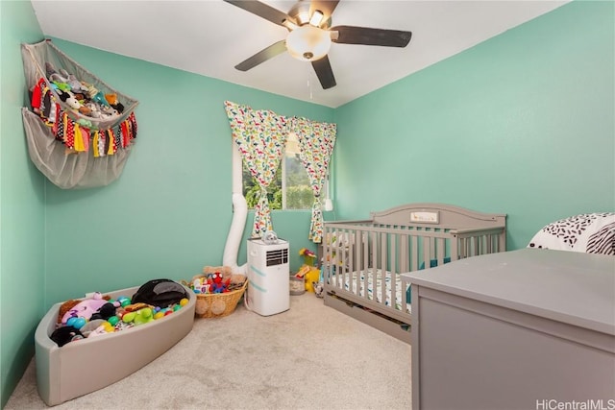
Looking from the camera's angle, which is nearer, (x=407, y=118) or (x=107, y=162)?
(x=107, y=162)

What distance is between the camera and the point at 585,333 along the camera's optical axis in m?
0.51

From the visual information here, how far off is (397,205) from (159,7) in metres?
2.73

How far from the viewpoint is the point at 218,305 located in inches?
94.3

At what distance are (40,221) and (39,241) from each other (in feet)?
0.50

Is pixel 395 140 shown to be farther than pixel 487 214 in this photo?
Yes

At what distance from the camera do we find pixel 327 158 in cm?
373

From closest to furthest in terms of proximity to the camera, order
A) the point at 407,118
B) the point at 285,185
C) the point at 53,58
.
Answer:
the point at 53,58
the point at 407,118
the point at 285,185

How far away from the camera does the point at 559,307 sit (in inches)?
22.0

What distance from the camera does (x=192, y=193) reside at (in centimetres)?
280

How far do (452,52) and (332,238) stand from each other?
2.08 m

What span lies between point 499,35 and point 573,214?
4.94 ft

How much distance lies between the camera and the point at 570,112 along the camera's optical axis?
72.1 inches

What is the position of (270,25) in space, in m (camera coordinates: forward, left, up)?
(2.02, 0.28, 1.37)

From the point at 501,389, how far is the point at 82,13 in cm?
306

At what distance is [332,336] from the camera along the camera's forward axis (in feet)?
6.88

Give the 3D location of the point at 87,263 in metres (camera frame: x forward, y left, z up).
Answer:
(2.28, 1.89, -0.50)

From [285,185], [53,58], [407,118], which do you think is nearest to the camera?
[53,58]

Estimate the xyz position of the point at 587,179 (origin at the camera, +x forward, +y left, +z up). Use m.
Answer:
(1.76, -1.87, 0.17)

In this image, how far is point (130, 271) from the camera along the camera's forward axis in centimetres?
246

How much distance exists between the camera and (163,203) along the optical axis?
2.63 metres

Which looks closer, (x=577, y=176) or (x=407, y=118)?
(x=577, y=176)

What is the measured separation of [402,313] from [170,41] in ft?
9.58
